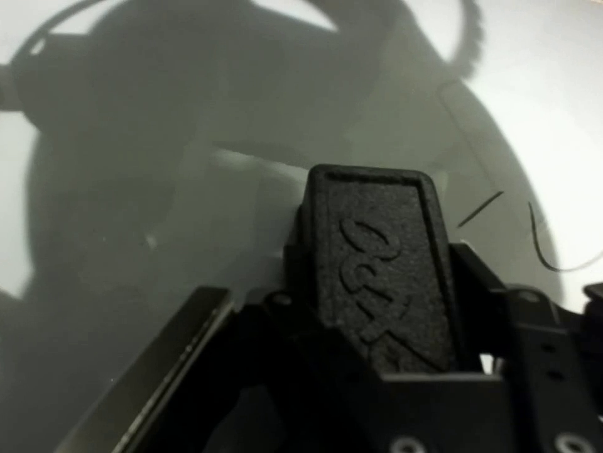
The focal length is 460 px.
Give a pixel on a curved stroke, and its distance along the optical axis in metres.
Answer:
(580, 267), 0.227 metres

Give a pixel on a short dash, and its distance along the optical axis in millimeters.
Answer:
(480,209), 232 millimeters

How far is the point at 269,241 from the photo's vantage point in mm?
190

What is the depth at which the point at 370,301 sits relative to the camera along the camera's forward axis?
0.142 metres

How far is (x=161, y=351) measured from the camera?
0.100 meters

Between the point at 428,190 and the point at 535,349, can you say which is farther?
the point at 428,190

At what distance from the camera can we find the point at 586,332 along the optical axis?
11.8 centimetres

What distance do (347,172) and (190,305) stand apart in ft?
0.272

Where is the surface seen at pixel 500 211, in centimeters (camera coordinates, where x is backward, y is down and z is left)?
(-23.5, -0.8, -10.1)

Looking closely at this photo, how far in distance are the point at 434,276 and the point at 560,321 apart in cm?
3.9

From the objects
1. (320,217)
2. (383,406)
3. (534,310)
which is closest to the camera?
(383,406)

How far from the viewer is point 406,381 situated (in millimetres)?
95

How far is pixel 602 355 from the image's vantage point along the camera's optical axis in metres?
0.115

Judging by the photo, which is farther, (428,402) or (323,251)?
(323,251)

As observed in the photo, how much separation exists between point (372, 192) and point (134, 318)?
9.7cm

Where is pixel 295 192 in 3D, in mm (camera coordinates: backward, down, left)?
(-208, -15, 3)

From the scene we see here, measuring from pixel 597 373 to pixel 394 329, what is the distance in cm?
5.1

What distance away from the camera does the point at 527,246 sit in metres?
0.226

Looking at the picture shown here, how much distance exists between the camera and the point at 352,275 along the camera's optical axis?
5.78 inches
